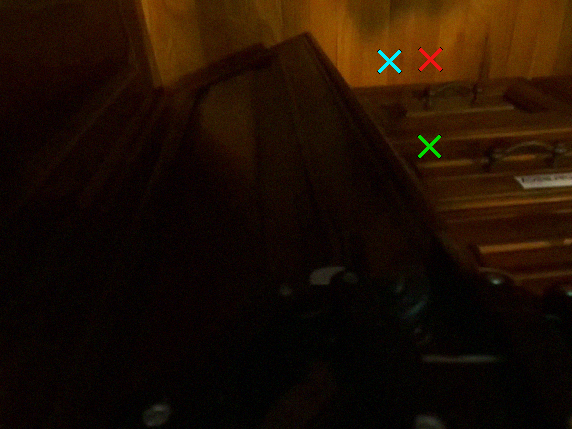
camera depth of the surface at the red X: 84 cm
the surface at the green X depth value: 54 cm
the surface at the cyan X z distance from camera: 85 cm
